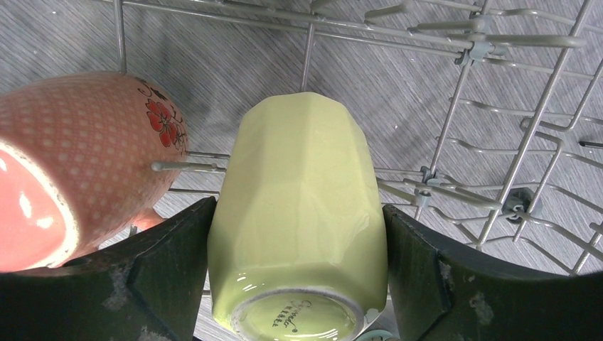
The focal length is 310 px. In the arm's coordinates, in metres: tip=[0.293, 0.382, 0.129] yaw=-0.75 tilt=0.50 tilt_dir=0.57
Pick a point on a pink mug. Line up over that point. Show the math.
Pink mug: pixel (93, 123)
Spot straight below the gripper: (296, 206)
Offset right in the picture ≈ -0.079 m
Offset up in the picture ≈ 0.045 m
Picture right, in the arm's axes = (cos(yaw), sin(yaw)) = (cos(-0.75), sin(-0.75)) = (0.732, -0.682)
Picture up, in the arm's axes = (-sin(yaw), cos(yaw)) = (0.682, 0.732)
Move = offset right × picture right + offset up × picture up = -0.079 × (0.732, -0.682) + 0.045 × (0.682, 0.732) = (-0.027, 0.087) m
Target = tip + move = (0.293, 0.382) + (-0.027, 0.087) = (0.266, 0.469) m
Length of the move = √((-0.027)² + 0.087²) = 0.091 m
Lined up already (within 0.02 m)? 0.091 ≥ 0.02, so no
